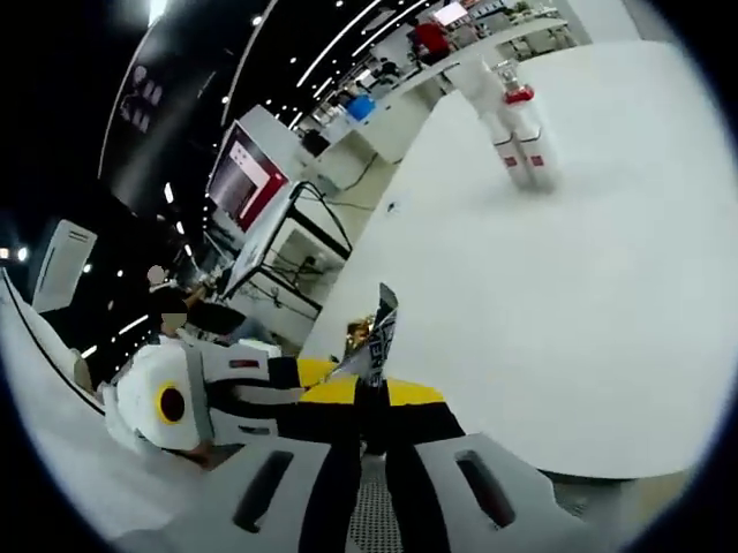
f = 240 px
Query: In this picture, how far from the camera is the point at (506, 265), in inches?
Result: 9.7 in
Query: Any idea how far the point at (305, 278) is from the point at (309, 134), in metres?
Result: 2.274 m
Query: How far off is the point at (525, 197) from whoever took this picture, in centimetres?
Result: 27.4 cm
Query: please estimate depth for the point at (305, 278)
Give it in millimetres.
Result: 2537 mm
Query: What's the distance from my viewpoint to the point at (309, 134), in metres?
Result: 3.202 m
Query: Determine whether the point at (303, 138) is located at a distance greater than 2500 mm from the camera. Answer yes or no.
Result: yes
